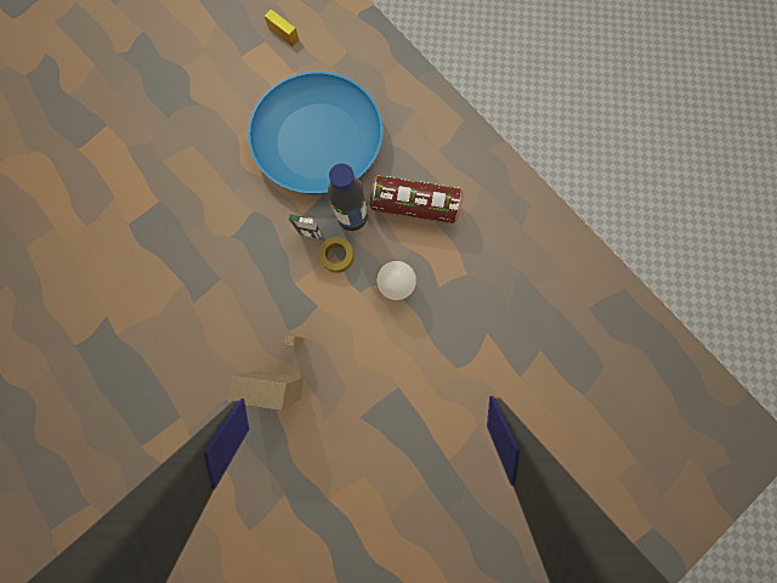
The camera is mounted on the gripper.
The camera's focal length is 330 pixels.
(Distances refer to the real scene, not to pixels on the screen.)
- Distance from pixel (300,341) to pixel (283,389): 3.6 inches
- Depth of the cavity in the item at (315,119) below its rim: 1.0 inches
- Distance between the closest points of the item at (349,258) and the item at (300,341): 4.3 inches
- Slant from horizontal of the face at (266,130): 29°
